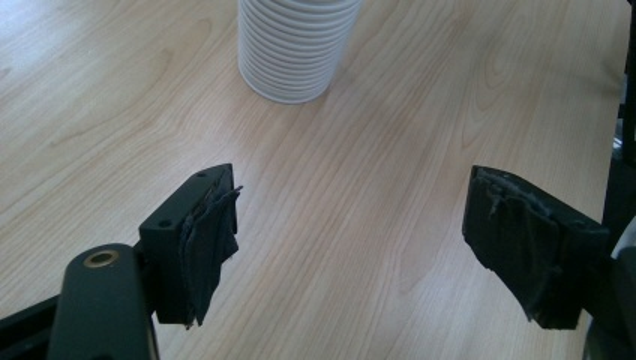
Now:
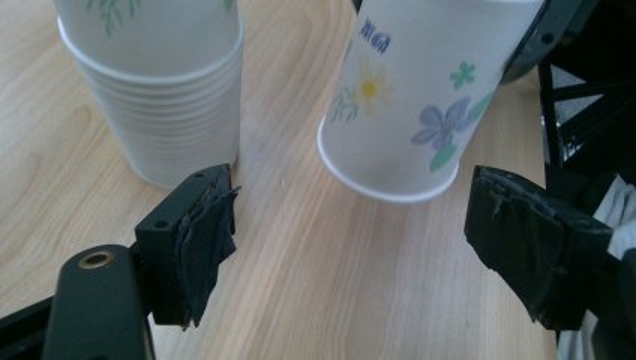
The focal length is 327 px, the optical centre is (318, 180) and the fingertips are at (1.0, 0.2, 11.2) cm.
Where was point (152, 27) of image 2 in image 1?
out of view
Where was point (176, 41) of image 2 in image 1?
out of view
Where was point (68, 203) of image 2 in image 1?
[190, 94]
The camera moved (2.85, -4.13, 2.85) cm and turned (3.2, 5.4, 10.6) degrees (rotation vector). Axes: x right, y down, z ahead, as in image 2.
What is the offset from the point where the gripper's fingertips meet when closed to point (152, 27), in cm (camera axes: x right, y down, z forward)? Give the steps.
In image 1: out of view, so can't triangulate
Estimated depth ≈ 11.0 cm
Right of the camera = (x - centre x) * depth / focal length = (152 - 318) * 11.0 / 327 = -5.6 cm
Down from the camera = (y - centre y) * depth / focal length = (27 - 180) * 11.0 / 327 = -5.1 cm
Offset = (right, down, depth) - fingertips = (-5.6, -5.1, 11.0) - (1.0, 0.2, 11.2) = (-6.6, -5.3, -0.2) cm
Would the fingertips close on that exact spot? no
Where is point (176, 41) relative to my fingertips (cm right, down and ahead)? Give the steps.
In image 1: out of view, so can't triangulate
Estimated depth ≈ 11.7 cm
Right of the camera = (x - centre x) * depth / focal length = (176 - 318) * 11.7 / 327 = -5.1 cm
Down from the camera = (y - centre y) * depth / focal length = (41 - 180) * 11.7 / 327 = -5.0 cm
Offset = (right, down, depth) - fingertips = (-5.1, -5.0, 11.7) - (1.0, 0.2, 11.2) = (-6.1, -5.2, 0.5) cm
Would the fingertips close on that exact spot? no
